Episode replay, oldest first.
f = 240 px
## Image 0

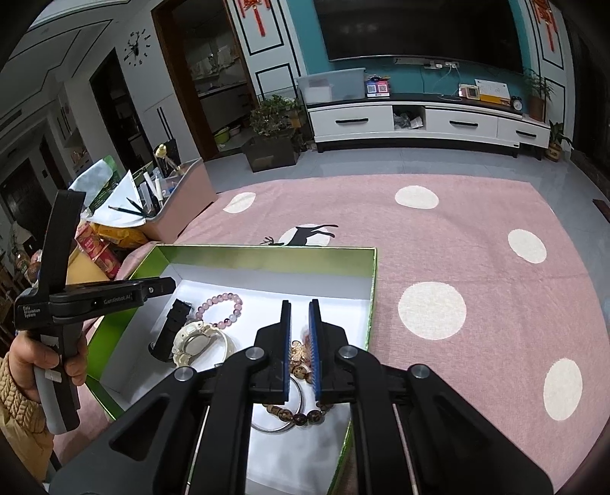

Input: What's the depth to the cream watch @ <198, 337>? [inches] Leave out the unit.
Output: 8.2
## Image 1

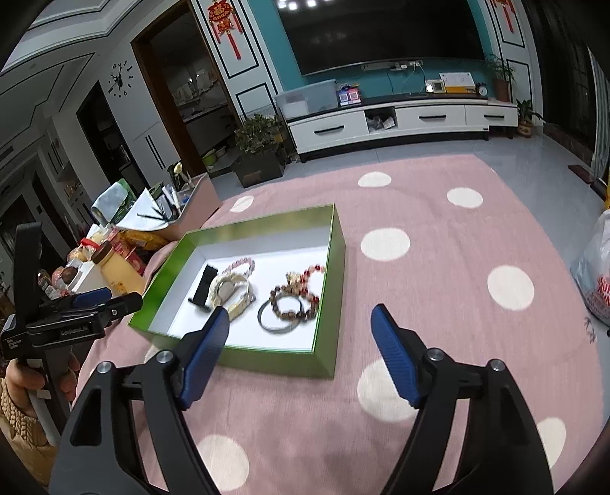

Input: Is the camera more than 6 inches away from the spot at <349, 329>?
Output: Yes
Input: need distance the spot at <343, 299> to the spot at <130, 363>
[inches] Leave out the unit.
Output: 14.8
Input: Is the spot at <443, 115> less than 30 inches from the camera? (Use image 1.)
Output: No
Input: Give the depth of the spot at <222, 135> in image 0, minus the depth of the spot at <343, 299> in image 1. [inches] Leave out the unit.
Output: 101.2
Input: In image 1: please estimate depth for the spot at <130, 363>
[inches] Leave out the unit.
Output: 11.4
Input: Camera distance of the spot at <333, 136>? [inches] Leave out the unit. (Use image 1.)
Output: 66.6
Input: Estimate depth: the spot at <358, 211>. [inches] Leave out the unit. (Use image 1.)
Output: 16.1
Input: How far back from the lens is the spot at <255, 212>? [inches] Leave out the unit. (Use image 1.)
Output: 20.8
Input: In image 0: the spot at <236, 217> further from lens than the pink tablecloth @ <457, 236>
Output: Yes
